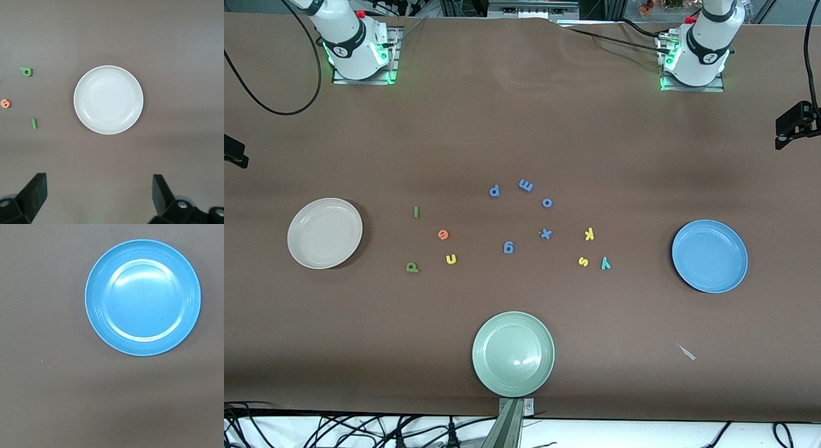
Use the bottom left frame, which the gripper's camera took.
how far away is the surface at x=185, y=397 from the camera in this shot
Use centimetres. 58.5 centimetres.
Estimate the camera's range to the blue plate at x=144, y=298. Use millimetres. 569 millimetres.
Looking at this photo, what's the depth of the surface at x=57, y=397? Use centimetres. 61.9 centimetres.
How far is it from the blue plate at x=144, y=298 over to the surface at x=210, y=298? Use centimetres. 11.5 centimetres.
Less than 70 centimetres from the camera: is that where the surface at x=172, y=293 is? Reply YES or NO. YES.
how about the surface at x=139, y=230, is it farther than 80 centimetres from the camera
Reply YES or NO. NO.
